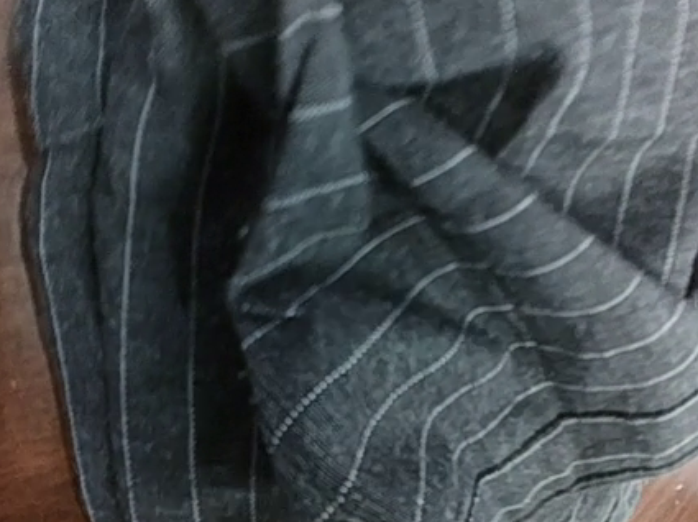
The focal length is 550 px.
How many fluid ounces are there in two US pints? There are 32 US fluid ounces in two US pints.
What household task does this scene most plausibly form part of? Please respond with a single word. Folding
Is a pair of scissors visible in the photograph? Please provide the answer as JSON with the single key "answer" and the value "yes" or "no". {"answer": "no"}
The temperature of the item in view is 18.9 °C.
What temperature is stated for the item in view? 18.9 °C
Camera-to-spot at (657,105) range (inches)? about 3.3 inches
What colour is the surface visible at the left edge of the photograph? The surface at the left edge is reddish-brown.
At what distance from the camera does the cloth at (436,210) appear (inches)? about 3.6 inches
